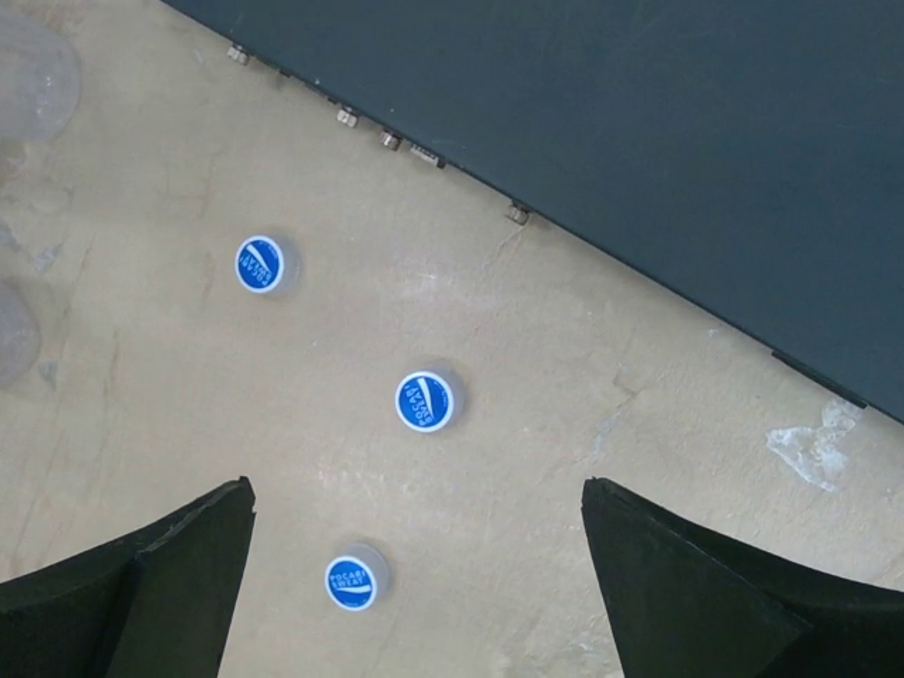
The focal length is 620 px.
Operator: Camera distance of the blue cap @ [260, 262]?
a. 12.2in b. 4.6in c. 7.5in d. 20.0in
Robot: a.
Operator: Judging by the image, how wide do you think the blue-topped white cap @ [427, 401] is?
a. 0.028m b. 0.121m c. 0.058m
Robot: a.
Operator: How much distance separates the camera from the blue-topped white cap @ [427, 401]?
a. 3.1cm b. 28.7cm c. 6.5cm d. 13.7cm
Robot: b.
